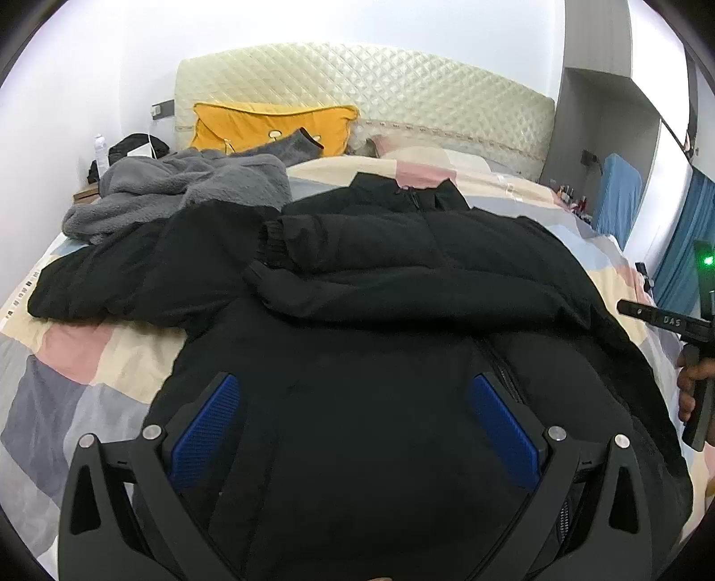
- For this image, is the camera closer to the spot at pixel (263,521) or not, when compared with the spot at pixel (399,67)?
- Yes
- depth from camera for the spot at pixel (343,533)
A rough figure will do.
- Approximately 4 inches
- Let me know the depth of the spot at pixel (431,299). A rough figure will do.
- Approximately 9 inches
- Range to the spot at pixel (193,359)? A rough figure will do.
- Approximately 8 inches
